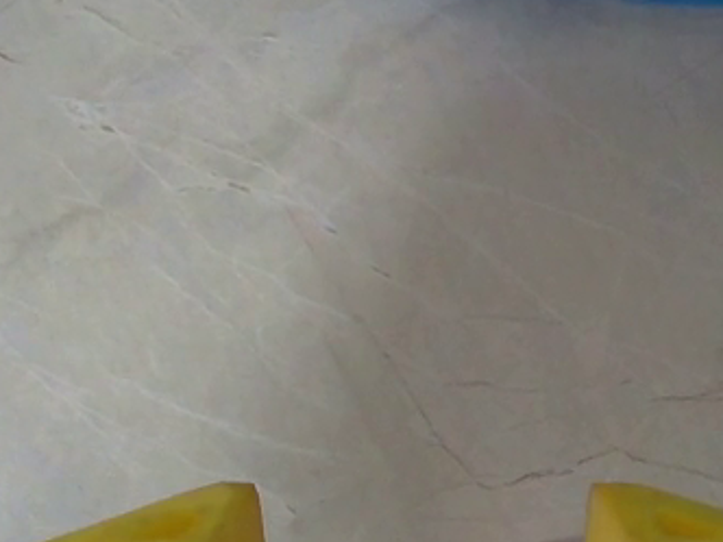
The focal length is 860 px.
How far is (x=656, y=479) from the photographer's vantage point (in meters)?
0.22

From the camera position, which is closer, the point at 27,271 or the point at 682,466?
the point at 27,271

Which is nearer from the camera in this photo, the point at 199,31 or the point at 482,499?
the point at 199,31

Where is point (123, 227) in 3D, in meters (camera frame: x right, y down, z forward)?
(-0.055, -0.010, 0.200)

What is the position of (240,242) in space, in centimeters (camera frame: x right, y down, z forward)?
(-2.8, -0.7, 20.3)

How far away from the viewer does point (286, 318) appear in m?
0.21

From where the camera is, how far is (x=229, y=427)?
209 millimetres

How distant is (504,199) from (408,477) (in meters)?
0.07

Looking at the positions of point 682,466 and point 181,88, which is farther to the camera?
point 682,466

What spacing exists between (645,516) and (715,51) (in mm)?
159

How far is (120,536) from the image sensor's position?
8.0 cm

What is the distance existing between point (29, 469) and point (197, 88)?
9.7 centimetres

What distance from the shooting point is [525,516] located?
0.22 metres

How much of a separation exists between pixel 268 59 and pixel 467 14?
0.157 feet

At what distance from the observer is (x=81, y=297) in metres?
0.20

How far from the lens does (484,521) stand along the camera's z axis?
0.22 metres

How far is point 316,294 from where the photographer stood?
206 millimetres

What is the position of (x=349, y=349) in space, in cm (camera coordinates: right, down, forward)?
(-0.3, 1.9, 20.9)

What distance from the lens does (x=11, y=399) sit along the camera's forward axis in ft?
0.67

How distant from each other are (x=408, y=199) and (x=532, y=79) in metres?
0.04

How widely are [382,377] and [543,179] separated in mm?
62
